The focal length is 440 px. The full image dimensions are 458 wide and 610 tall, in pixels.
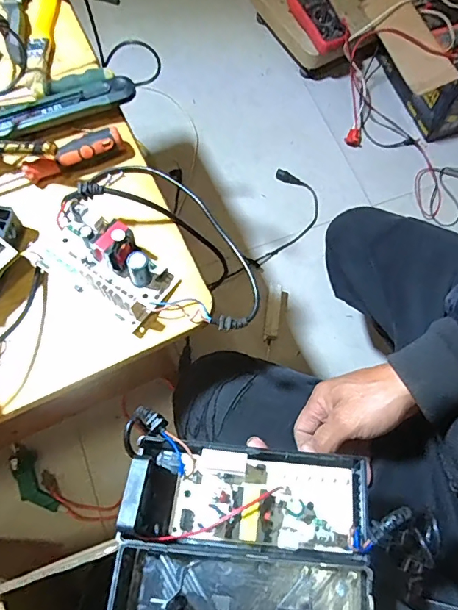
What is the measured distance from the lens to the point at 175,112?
1.117m

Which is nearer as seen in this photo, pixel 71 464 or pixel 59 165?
pixel 59 165

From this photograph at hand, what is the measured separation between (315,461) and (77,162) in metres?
0.351

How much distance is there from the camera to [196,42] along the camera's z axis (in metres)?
1.202

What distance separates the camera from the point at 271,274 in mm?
996

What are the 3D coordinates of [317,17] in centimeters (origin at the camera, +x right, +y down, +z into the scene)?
(21.6, -69.4, 104.3)

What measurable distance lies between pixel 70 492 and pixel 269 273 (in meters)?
0.597

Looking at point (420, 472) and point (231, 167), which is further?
point (231, 167)

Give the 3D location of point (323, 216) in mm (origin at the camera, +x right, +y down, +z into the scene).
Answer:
(228, -212, 1034)

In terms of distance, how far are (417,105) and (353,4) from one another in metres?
0.303

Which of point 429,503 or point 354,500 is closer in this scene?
point 354,500

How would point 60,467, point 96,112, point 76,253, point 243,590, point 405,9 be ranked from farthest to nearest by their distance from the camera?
point 405,9, point 60,467, point 96,112, point 76,253, point 243,590

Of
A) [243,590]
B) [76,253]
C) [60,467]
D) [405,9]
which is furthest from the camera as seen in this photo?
[405,9]

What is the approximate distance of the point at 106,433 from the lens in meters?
0.907

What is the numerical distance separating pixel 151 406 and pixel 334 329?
41.8 centimetres

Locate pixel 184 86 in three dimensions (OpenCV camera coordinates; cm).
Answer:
(-11.4, -56.9, 115.0)

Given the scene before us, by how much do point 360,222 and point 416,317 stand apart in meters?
0.230

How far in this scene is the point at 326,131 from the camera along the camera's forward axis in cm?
109.7

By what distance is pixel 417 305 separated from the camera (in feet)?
1.771

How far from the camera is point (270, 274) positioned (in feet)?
3.266

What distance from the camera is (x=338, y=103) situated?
111.3 centimetres

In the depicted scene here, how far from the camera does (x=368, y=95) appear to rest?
3.612ft

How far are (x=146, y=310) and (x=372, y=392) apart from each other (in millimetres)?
214
